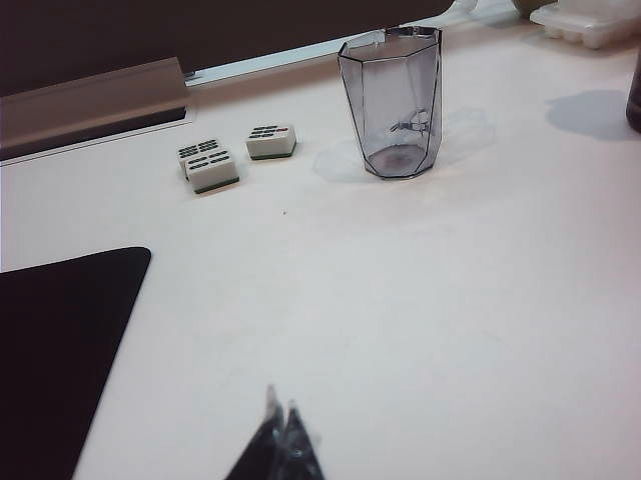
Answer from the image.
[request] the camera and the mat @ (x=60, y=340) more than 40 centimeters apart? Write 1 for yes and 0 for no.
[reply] 0
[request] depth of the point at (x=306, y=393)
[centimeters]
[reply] 23.6 centimeters
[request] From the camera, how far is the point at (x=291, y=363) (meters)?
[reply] 0.253 meters
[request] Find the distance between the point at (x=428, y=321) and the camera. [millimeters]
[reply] 260 millimeters
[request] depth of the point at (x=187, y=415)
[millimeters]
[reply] 237 millimeters
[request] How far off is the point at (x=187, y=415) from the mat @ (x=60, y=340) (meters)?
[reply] 0.119 meters
